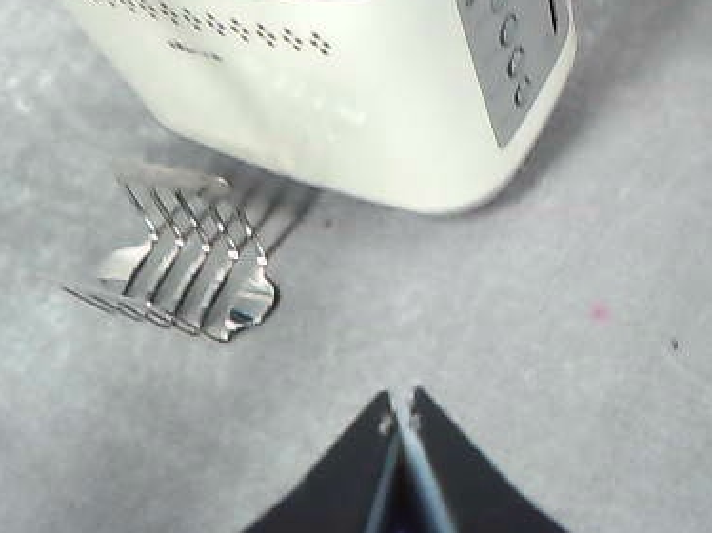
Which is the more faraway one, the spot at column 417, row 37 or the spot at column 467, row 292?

spot at column 467, row 292

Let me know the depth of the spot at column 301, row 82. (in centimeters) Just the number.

37.3

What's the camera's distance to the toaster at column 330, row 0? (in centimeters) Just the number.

31.3

